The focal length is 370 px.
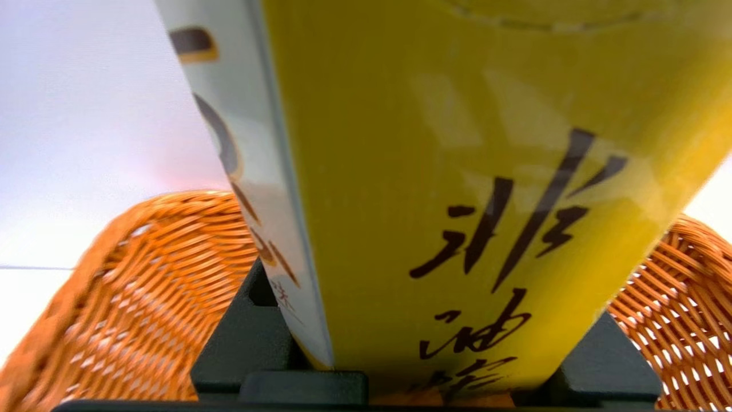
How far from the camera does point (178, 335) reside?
20.6 centimetres

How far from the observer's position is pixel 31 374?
14.3 cm

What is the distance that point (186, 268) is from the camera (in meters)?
0.210

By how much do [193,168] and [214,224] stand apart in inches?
1.29

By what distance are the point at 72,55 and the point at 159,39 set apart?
0.134ft

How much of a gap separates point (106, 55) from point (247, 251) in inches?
4.49

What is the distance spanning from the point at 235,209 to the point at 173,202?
34 mm

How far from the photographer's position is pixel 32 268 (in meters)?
0.285

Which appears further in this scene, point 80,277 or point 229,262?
point 229,262

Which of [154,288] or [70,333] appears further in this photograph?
[154,288]

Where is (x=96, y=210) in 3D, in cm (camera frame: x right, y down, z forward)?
(-16.7, 0.2, 22.5)

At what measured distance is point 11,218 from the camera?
23.7cm

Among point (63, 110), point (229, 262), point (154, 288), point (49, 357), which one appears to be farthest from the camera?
point (229, 262)

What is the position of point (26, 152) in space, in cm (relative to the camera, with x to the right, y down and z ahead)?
(-17.9, -2.9, 19.2)

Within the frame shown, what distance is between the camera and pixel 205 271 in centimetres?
21.5

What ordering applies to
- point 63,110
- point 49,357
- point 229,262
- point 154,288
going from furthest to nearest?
point 229,262, point 154,288, point 63,110, point 49,357

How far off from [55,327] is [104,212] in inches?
3.64

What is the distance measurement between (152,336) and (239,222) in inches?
2.89

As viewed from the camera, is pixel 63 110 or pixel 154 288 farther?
pixel 154 288

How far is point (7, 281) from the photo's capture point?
279 mm

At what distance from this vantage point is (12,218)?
0.237 metres

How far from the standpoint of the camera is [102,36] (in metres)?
0.144

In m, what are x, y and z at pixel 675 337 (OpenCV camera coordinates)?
(0.139, 0.059, 0.167)
